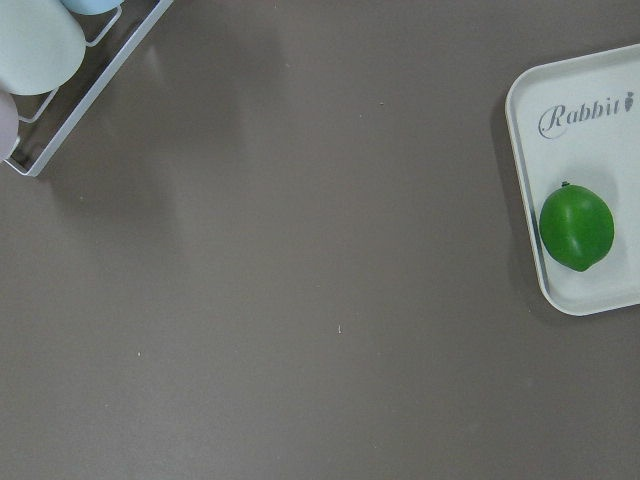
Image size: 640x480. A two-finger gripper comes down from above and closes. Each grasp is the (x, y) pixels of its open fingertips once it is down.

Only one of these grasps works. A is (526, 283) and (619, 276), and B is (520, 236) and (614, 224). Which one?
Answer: B

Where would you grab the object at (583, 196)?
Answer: [[516, 237], [616, 212]]

